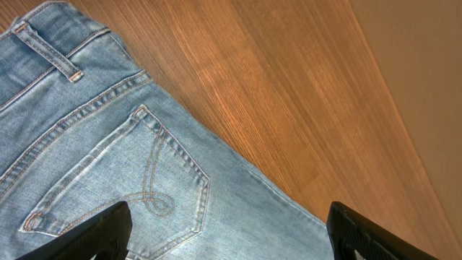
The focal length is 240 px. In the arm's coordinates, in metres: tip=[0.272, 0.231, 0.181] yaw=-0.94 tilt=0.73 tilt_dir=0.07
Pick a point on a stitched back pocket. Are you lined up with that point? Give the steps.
Stitched back pocket: pixel (138, 169)
Going straight down, the gripper lands at: (156, 180)
Offset right in the picture ~ -0.019 m
Offset up in the picture ~ 0.013 m
Picture right, in the arm's axes = (cos(yaw), sin(yaw)) = (cos(-0.94), sin(-0.94)) = (0.590, -0.808)
Picture up, in the arm's axes = (-sin(yaw), cos(yaw)) = (0.808, 0.590)
Move = offset right * picture right + offset up * picture up = -0.019 * (0.590, -0.808) + 0.013 * (0.808, 0.590) = (-0.001, 0.023) m
Goal = tip + move = (0.272, 0.231) + (-0.001, 0.023) = (0.271, 0.254) m
Distance to move = sqrt((-0.001)**2 + 0.023**2) = 0.023 m
Lined up (within 0.02 m)? 0.023 >= 0.02, so no
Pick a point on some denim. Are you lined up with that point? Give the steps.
Denim: pixel (105, 144)
Going straight down, the gripper lands at: (156, 180)
Offset right in the picture ~ -0.056 m
Offset up in the picture ~ 0.038 m
Picture right, in the arm's axes = (cos(yaw), sin(yaw)) = (cos(-0.94), sin(-0.94)) = (0.590, -0.808)
Picture up, in the arm's axes = (-sin(yaw), cos(yaw)) = (0.808, 0.590)
Move = offset right * picture right + offset up * picture up = -0.056 * (0.590, -0.808) + 0.038 * (0.808, 0.590) = (-0.002, 0.068) m
Goal = tip + move = (0.272, 0.231) + (-0.002, 0.068) = (0.270, 0.299) m
Distance to move = sqrt((-0.002)**2 + 0.068**2) = 0.068 m
Lined up (within 0.02 m)? 0.068 >= 0.02, so no
